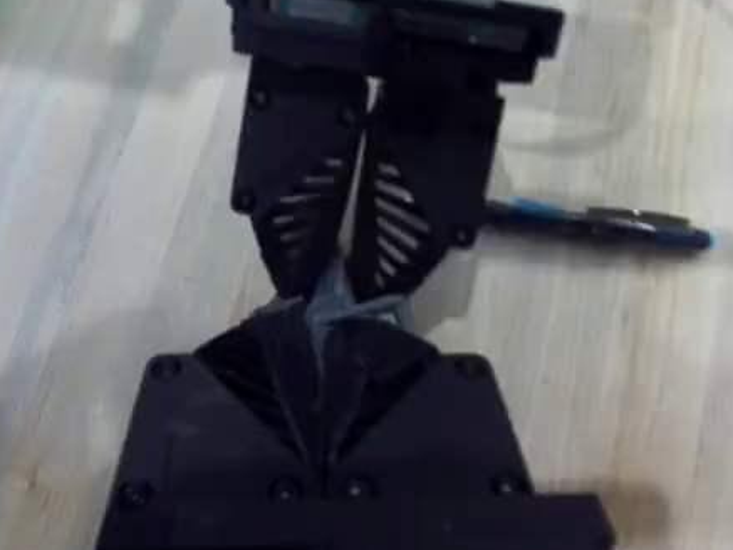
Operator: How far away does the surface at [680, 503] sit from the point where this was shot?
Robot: 28.4 cm.
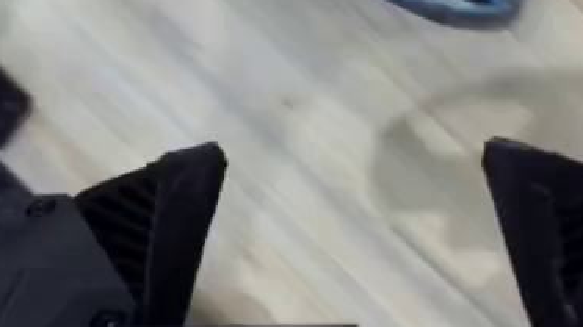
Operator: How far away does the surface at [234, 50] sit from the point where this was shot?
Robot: 48.9 cm.
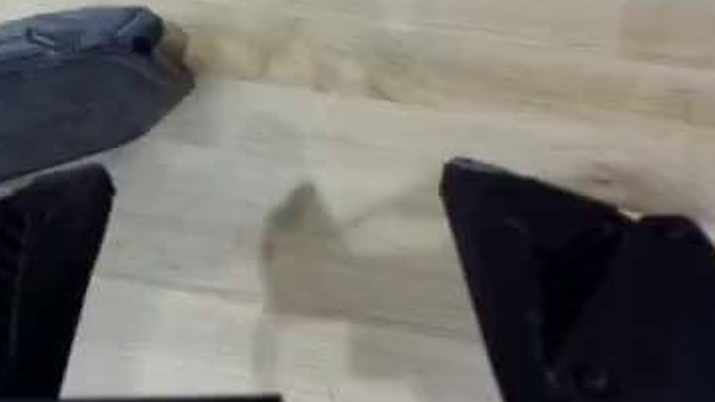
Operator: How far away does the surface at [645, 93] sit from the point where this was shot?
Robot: 46.0 cm.
